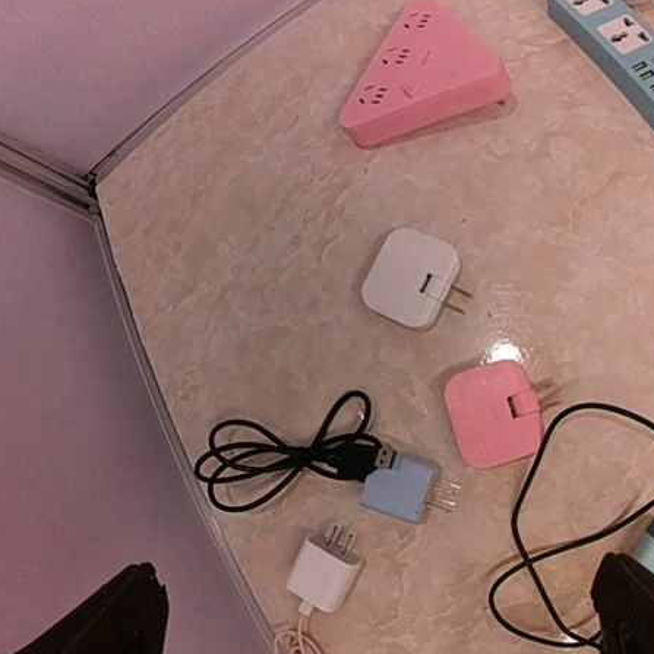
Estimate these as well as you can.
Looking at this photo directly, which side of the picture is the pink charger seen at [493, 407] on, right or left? right
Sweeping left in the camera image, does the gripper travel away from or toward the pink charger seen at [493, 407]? away from
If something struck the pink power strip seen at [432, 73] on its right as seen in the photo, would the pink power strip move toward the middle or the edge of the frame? the middle
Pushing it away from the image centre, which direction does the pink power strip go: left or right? right
